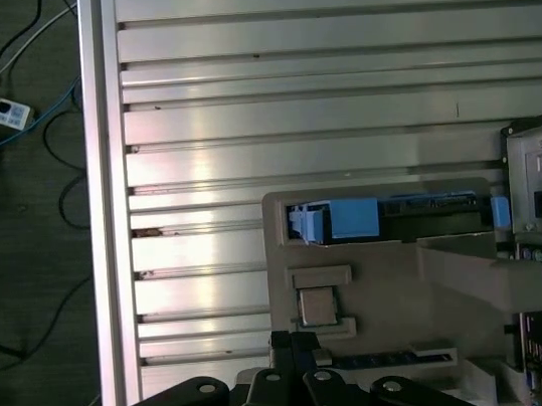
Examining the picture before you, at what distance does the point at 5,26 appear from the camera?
1.203 m

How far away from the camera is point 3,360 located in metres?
1.166

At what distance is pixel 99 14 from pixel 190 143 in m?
0.154

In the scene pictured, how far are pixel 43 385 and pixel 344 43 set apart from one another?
1.289 meters

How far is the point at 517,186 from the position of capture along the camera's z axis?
377 mm

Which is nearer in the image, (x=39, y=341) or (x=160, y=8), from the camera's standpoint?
(x=160, y=8)

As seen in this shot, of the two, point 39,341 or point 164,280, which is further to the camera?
point 39,341

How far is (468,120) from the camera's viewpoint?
38.7cm

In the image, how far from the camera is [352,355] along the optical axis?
36.9 cm

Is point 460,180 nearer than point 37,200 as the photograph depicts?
Yes

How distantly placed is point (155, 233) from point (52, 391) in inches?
43.27

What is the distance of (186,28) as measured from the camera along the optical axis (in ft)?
1.248

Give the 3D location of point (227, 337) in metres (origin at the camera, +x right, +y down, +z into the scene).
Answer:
(-0.041, 0.126, 0.374)

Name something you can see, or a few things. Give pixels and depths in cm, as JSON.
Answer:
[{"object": "chip", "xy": [319, 306], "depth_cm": 36.0}, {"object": "holder", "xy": [428, 271], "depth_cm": 36.1}, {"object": "disk", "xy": [347, 219], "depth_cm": 21.9}]

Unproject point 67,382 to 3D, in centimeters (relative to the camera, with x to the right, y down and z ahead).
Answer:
(-60.4, 53.4, 117.5)

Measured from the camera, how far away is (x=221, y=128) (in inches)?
14.92

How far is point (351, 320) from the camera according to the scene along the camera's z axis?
1.183ft

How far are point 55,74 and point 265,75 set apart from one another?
108.8cm
